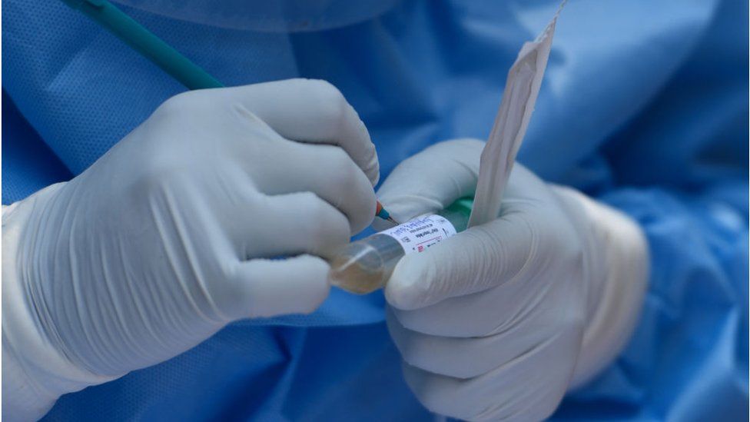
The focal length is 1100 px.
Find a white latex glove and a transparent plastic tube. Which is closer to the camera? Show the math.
White latex glove: at (509, 290), depth ≈ 43.6 cm
Transparent plastic tube: at (392, 247), depth ≈ 38.6 cm
Compare the depths: 38.6 < 43.6
Answer: transparent plastic tube
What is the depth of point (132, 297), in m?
0.365
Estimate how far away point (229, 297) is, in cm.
35.2
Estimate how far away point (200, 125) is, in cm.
36.7
